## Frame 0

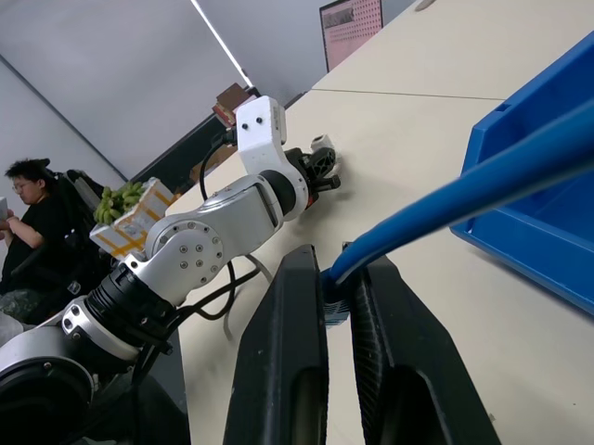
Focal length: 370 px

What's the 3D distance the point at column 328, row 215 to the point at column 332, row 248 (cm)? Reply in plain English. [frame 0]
The distance of the point at column 328, row 215 from the point at column 332, row 248 is about 4.9 centimetres.
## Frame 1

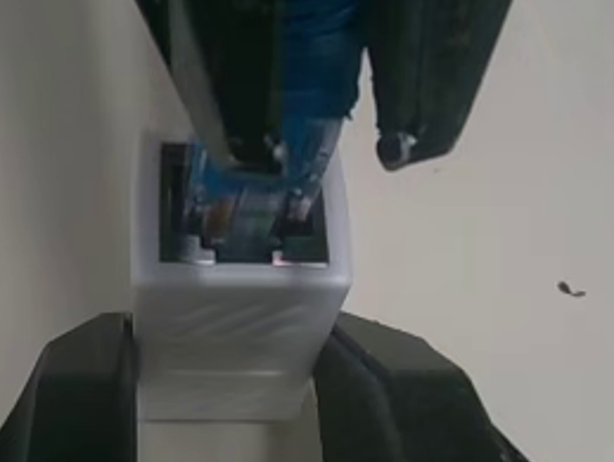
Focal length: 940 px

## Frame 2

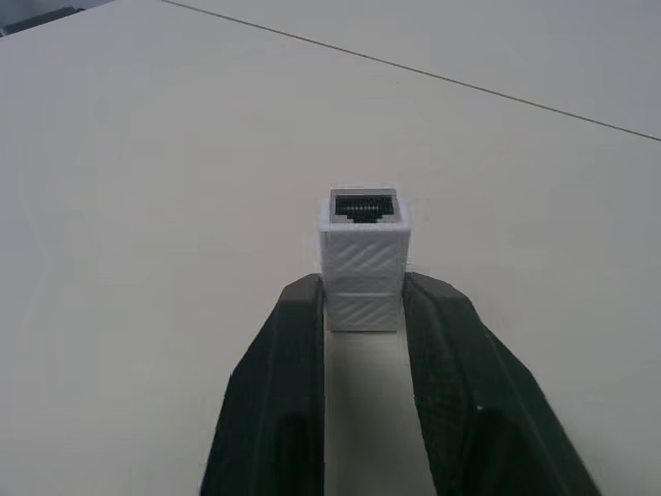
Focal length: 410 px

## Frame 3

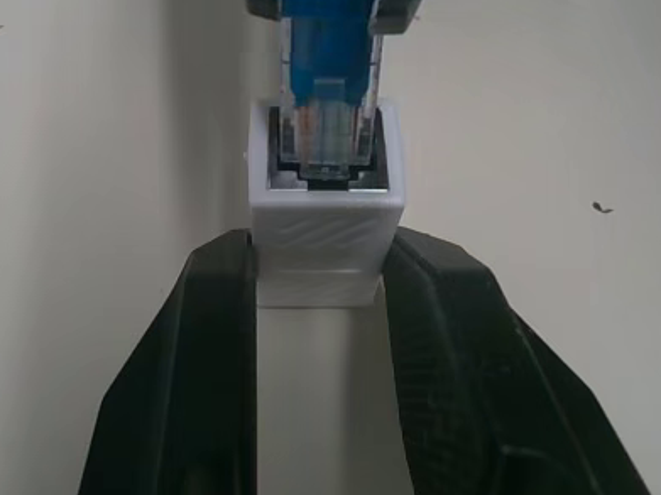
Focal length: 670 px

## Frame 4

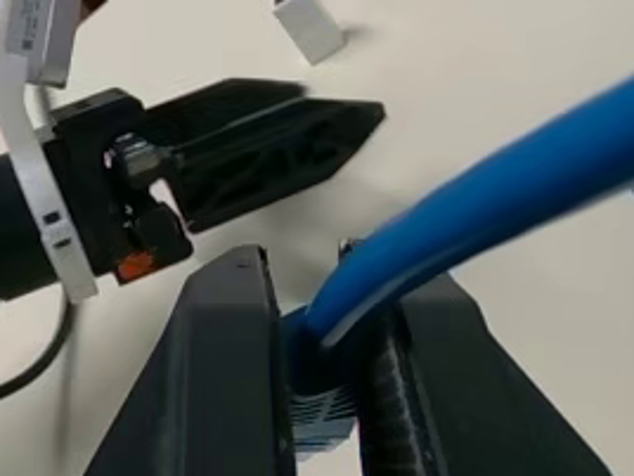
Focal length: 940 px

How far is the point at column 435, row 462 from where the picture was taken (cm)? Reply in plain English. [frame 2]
The point at column 435, row 462 is at a depth of 7.0 centimetres.
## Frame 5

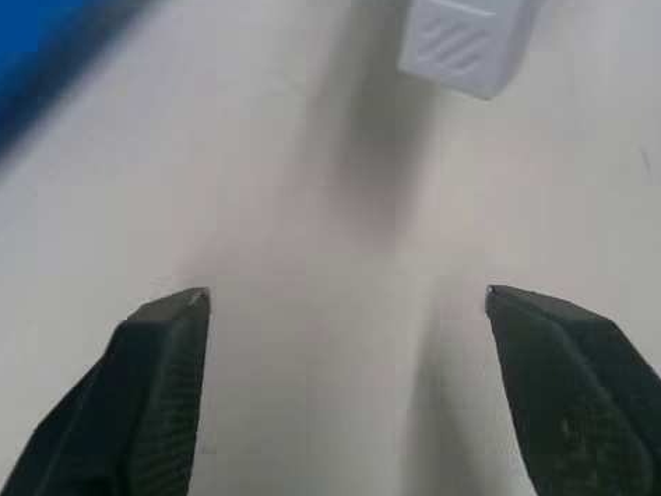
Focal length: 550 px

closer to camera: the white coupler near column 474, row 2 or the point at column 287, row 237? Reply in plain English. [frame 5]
Between the point at column 287, row 237 and the white coupler near column 474, row 2, the nearer to the camera turns out to be the white coupler near column 474, row 2.
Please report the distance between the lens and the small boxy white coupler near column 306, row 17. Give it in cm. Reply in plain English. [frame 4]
The small boxy white coupler near column 306, row 17 is at a depth of 41.1 centimetres.
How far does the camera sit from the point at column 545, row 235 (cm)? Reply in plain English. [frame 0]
Relative to the camera, the point at column 545, row 235 sits at a depth of 16.7 centimetres.
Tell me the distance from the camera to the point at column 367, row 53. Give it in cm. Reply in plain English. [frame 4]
The distance from the camera to the point at column 367, row 53 comes out to 41.0 centimetres.
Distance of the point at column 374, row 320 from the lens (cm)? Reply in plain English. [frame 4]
Relative to the camera, the point at column 374, row 320 sits at a depth of 7.8 centimetres.
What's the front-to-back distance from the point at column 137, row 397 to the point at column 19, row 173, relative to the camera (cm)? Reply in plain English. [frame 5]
With the point at column 137, row 397 set to zero depth, the point at column 19, row 173 sits at 8.0 centimetres.
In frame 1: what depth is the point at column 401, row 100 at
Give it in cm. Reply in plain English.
The range from the camera to the point at column 401, row 100 is 6.8 centimetres.
